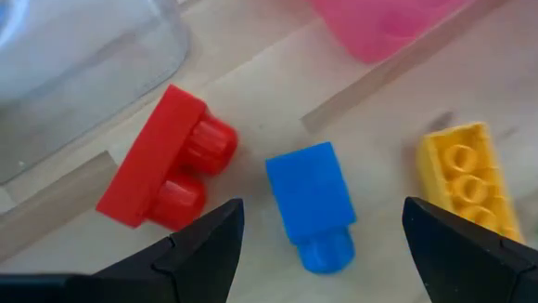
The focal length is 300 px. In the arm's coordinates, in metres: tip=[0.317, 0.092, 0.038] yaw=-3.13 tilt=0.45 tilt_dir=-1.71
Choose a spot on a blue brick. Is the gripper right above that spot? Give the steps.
Blue brick: at (312, 205)
Where the gripper would land: (318, 205)
Gap right in the picture ~ -0.003 m
Gap up in the picture ~ 0.000 m
Picture right, in the arm's axes = (cos(yaw), sin(yaw)) = (cos(-3.13), sin(-3.13)) = (-1.000, -0.012)
Picture up, in the arm's axes = (-sin(yaw), cos(yaw)) = (0.012, -1.000)
Move = gap right * picture right + gap up * picture up = -0.003 * (-1.000, -0.012) + 0.000 * (0.012, -1.000) = (0.003, 0.000) m
Target = tip + move = (0.317, 0.092) + (0.003, 0.000) = (0.320, 0.092) m
Distance to move = sqrt(0.003**2 + 0.000**2) = 0.003 m
Lined up (within 0.02 m)? 0.003 < 0.02, so yes
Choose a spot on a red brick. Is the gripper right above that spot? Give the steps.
Red brick: at (167, 159)
Where the gripper would land: (318, 205)
Gap right in the picture ~ -0.067 m
Gap up in the picture ~ 0.020 m
Picture right, in the arm's axes = (cos(yaw), sin(yaw)) = (cos(-3.13), sin(-3.13)) = (-1.000, -0.012)
Picture up, in the arm's axes = (-sin(yaw), cos(yaw)) = (0.012, -1.000)
Move = gap right * picture right + gap up * picture up = -0.067 * (-1.000, -0.012) + 0.020 * (0.012, -1.000) = (0.067, -0.019) m
Target = tip + move = (0.317, 0.092) + (0.067, -0.019) = (0.384, 0.073) m
Distance to move = sqrt(0.067**2 + (-0.019)**2) = 0.070 m
Lined up (within 0.02 m)? 0.070 >= 0.02, so no
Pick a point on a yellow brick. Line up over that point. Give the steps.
Yellow brick: at (467, 177)
Where the gripper would land: (318, 205)
Gap right in the picture ~ 0.076 m
Gap up in the picture ~ 0.012 m
Picture right, in the arm's axes = (cos(yaw), sin(yaw)) = (cos(-3.13), sin(-3.13)) = (-1.000, -0.012)
Picture up, in the arm's axes = (-sin(yaw), cos(yaw)) = (0.012, -1.000)
Move = gap right * picture right + gap up * picture up = 0.076 * (-1.000, -0.012) + 0.012 * (0.012, -1.000) = (-0.076, -0.013) m
Target = tip + move = (0.317, 0.092) + (-0.076, -0.013) = (0.241, 0.079) m
Distance to move = sqrt((-0.076)**2 + (-0.013)**2) = 0.077 m
Lined up before the move (within 0.02 m)? 0.077 >= 0.02, so no
